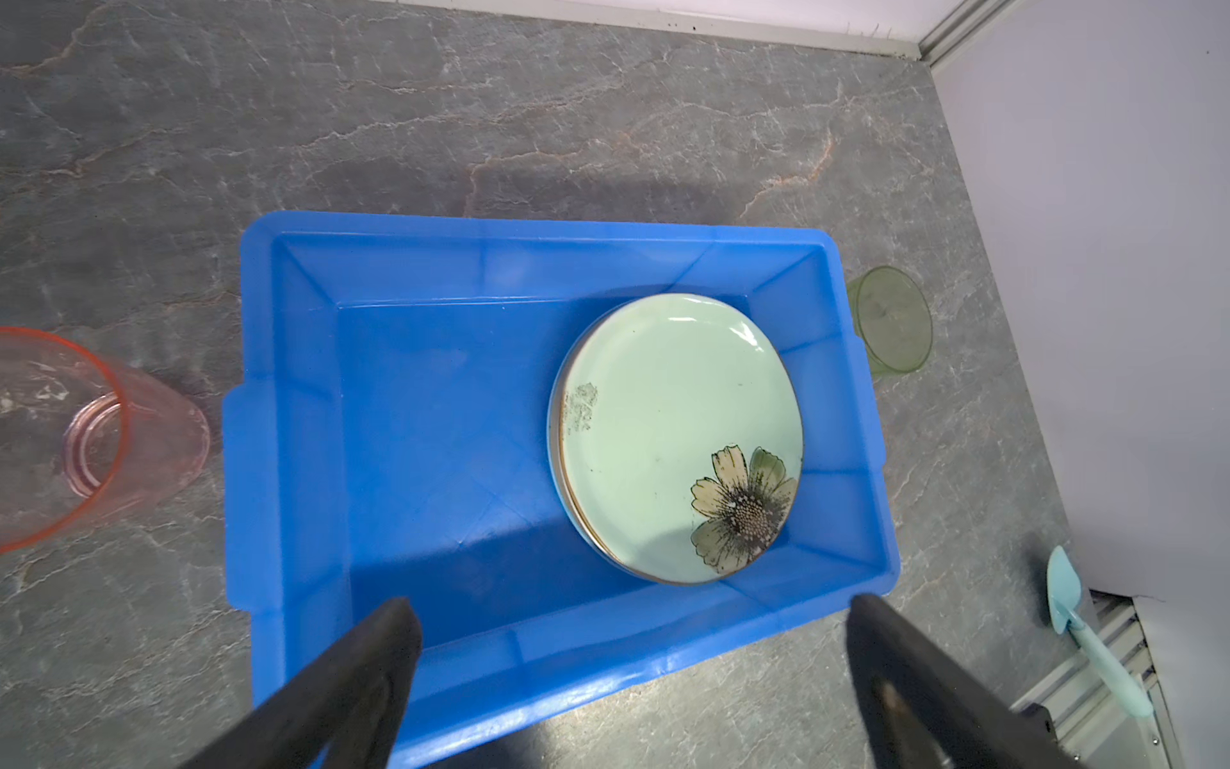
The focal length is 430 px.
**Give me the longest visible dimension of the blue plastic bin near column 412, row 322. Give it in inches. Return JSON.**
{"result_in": 14.7}

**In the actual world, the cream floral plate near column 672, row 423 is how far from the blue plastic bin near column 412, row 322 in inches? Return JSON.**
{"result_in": 7.9}

